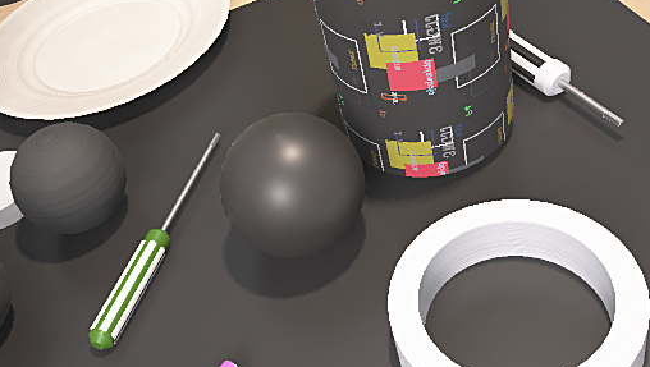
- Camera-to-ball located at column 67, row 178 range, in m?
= 0.389
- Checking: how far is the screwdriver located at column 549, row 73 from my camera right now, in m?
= 0.415
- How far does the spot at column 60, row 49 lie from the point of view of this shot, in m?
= 0.549
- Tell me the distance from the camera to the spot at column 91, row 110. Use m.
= 0.474
